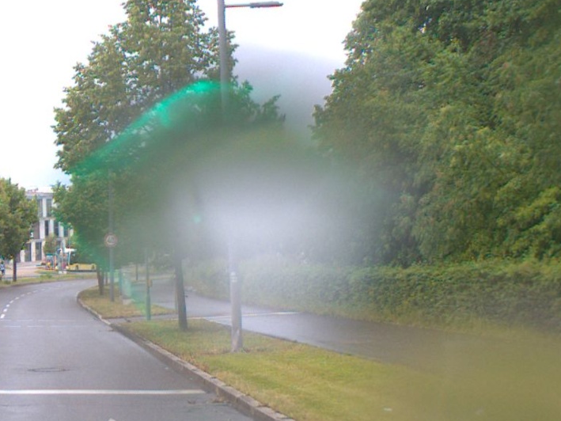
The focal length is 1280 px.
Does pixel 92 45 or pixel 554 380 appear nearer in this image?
pixel 554 380

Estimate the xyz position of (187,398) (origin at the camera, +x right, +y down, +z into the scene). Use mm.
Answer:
(-1111, 2147, 15259)

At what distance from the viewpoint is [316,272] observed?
40033mm

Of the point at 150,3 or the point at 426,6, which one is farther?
the point at 426,6

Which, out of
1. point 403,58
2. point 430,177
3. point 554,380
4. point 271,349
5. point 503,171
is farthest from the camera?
point 403,58

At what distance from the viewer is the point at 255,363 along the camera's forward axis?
60.0 ft

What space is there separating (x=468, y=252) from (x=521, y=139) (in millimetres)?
2539

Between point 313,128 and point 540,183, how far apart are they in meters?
22.1

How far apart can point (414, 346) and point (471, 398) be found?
7.70 meters

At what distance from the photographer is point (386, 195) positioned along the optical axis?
3851cm

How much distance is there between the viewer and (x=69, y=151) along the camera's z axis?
3024 cm

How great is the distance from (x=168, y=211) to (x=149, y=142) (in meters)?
4.51

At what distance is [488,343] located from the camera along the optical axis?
2061 centimetres

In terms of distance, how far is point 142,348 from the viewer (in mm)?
24542

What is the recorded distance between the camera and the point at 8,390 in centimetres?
1548

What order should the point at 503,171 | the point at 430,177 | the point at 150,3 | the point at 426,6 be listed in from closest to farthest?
1. the point at 503,171
2. the point at 430,177
3. the point at 150,3
4. the point at 426,6

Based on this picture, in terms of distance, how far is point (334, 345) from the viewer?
21.1 m

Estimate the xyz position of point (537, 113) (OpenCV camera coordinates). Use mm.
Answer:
(5733, -2061, 30098)

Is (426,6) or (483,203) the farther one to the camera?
(426,6)

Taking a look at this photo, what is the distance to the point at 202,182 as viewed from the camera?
95.3ft

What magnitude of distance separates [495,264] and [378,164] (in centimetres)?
1216

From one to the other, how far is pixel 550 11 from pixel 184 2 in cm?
936

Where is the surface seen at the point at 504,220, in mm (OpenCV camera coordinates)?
(4594, 214, 27452)
